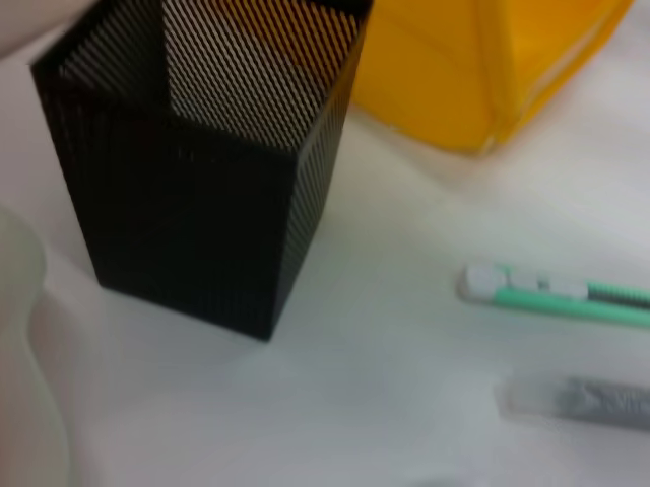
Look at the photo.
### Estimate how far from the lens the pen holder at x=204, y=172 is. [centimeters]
16.6

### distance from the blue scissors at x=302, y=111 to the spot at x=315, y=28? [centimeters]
no blue scissors visible

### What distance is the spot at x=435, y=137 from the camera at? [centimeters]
29.2

